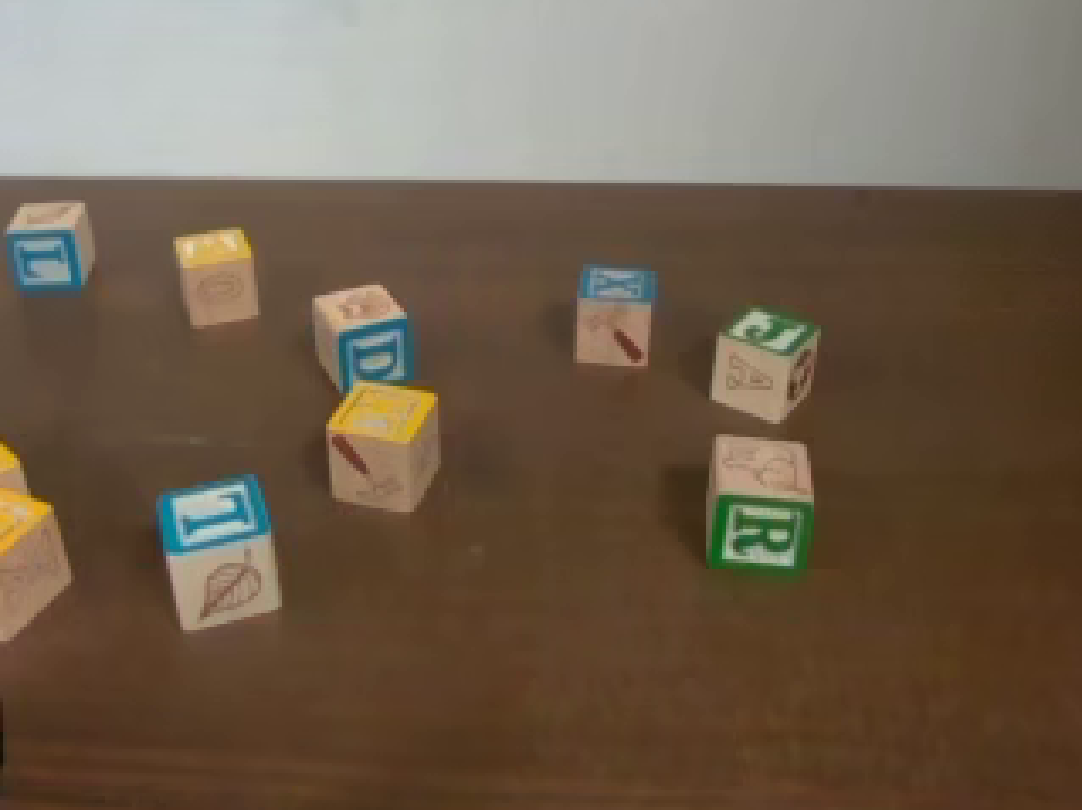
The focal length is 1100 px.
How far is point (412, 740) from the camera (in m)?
0.294
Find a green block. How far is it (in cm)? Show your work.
Pixel: (761, 527)
Edges: (709, 529), (807, 539)
Size in pixels = sqrt((807 - 709)^2 + (539 - 529)^2) = 99 px
Physical size: about 3.0 cm
Depth = focal length * physical size / size in pixels = 1100 * 3.0 / 99 = 33.3 cm
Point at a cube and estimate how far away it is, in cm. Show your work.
Pixel: (384, 428)
Edges: (383, 384), (383, 506)
Size in pixels = 506 - 384 = 122 px
Physical size: about 4.1 cm
Depth = focal length * physical size / size in pixels = 1100 * 4.1 / 122 = 37.0 cm
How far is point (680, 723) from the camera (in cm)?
30.0
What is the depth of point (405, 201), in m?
0.607
